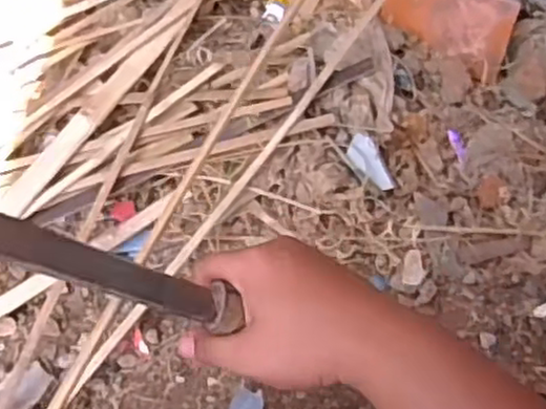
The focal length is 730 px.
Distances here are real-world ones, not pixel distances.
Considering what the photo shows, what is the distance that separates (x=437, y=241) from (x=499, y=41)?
32.1 centimetres

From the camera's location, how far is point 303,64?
1.055 metres

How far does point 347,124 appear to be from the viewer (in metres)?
0.996

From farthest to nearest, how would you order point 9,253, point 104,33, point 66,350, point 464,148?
point 104,33
point 464,148
point 66,350
point 9,253

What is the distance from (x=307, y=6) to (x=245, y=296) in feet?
2.635

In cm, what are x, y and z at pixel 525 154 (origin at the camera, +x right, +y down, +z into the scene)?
(34.7, -6.9, 99.3)

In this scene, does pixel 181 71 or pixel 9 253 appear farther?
pixel 181 71

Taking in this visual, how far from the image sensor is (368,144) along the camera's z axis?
97.7 centimetres

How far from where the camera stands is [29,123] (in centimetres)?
101.3

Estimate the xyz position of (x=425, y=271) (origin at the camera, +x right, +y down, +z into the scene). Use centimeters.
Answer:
(19.7, 8.6, 94.2)

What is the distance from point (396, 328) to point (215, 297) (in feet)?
0.359

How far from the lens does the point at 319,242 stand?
97.1cm

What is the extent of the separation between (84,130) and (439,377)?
0.731 metres

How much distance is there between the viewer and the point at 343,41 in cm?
106.3

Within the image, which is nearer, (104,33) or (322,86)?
(322,86)

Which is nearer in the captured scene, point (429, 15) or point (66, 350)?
point (66, 350)

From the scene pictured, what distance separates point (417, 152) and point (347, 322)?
647 mm

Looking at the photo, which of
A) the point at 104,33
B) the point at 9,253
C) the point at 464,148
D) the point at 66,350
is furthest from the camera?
the point at 104,33

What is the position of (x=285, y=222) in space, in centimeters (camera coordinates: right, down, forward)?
(1.6, 2.4, 98.4)

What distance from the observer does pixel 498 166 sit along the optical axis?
99.4 cm

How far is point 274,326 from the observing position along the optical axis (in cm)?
41.6

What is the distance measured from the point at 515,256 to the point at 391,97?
10.70 inches

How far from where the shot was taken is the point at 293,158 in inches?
39.29
